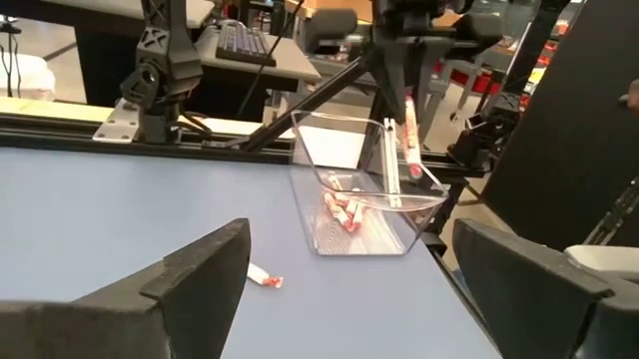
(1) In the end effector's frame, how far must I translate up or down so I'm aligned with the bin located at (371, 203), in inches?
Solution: down 2.9 inches
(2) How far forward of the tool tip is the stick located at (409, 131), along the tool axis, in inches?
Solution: around 8.7 inches
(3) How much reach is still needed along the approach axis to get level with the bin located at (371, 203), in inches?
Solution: around 7.8 inches
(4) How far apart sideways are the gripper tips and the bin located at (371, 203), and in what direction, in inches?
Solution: right 1.5 inches
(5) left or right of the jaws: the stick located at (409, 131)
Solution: right
